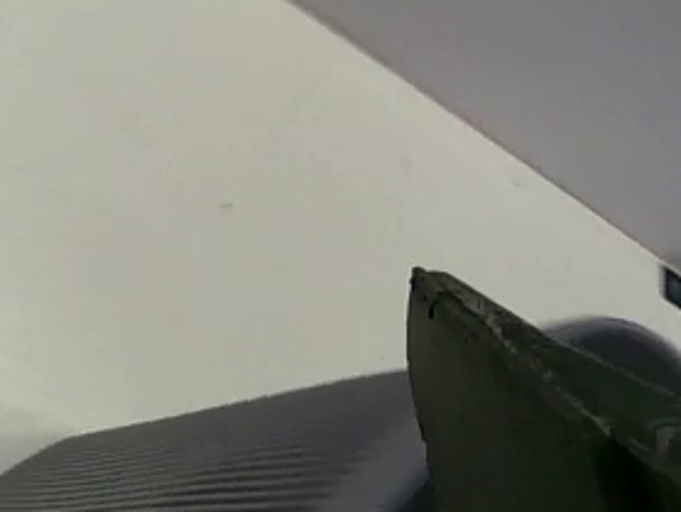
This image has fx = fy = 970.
* **the spot at (302, 236) distance from lens:** 62.8 cm.
* **the spot at (476, 346) camera distance:** 11.9 cm.
* **the spot at (432, 111) observed depth:** 74.6 cm.
* **closer to viewer the spot at (175, 334) vs the spot at (459, 270):** The spot at (175, 334).
* **which nearer the spot at (47, 229) or the spot at (336, 265):** The spot at (47, 229).
* **the spot at (459, 270) → the spot at (302, 236) length:** 15.2 cm.
